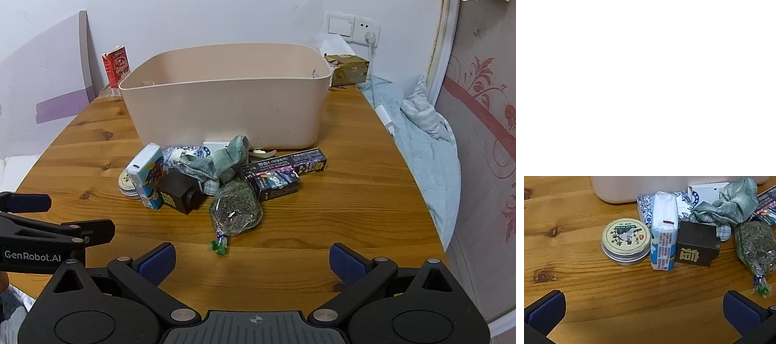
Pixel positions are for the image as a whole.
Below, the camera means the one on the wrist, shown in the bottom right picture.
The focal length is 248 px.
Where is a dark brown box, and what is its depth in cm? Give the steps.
Position in the image: (696, 247)
Endpoints: (696, 265), (700, 223)
Apparent span = √((700 − 696)² + (265 − 223)²) = 42 px
Physical span ≈ 4.3 cm
Depth = focal length × physical span / apparent span = 248 × 4.3 / 42 = 25.4 cm
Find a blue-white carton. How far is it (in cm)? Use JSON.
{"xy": [663, 232], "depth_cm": 20.6}
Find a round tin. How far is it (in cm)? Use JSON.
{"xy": [626, 241], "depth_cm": 24.9}
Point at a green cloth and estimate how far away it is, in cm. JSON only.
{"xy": [734, 202], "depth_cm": 23.8}
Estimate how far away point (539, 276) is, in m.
0.244
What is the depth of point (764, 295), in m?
0.227
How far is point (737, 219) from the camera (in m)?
0.241
